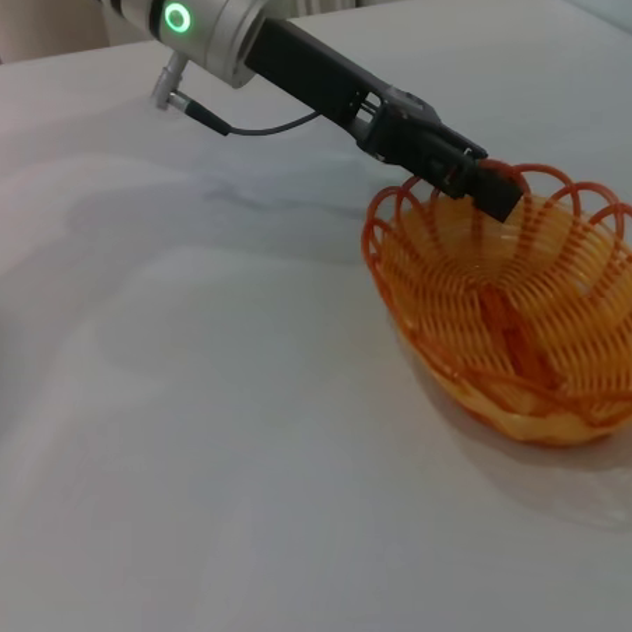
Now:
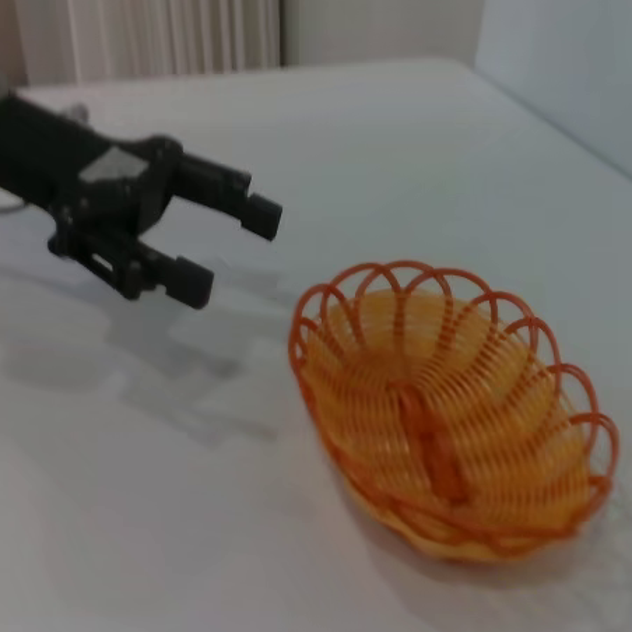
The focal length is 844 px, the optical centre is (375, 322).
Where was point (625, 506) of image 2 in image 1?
out of view
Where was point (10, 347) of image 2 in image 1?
[97, 274]
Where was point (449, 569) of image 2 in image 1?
[540, 453]
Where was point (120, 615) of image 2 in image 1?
[210, 503]
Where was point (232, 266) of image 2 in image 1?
[308, 191]
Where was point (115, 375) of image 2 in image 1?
[197, 294]
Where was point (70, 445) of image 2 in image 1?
[157, 356]
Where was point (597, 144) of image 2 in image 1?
out of view
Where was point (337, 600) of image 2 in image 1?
[425, 484]
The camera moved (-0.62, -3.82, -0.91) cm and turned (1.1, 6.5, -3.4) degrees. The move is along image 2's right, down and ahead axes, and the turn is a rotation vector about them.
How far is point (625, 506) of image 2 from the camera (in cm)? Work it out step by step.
Match in image 1: out of view, so can't triangulate
Depth by eye ≈ 36.2 cm
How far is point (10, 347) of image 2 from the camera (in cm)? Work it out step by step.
Match in image 1: (97, 274)
Lens distortion: small
With the camera's turn undone = (97, 274) rotated by (-1.1, -6.5, 3.4) degrees = (-10, 268)
Shift in y = 268 − 347 = -79 px
Pixels from centre = 268 − 322 = -54 px
Depth = (focal length × move down − pixels from centre × move ahead) ÷ shift = (844 × (-3.82) − (-54) × (-0.91)) ÷ (-79) = (-3224.08 − 49.14) ÷ (-79) = -3273.22 ÷ (-79) = 41.4 cm
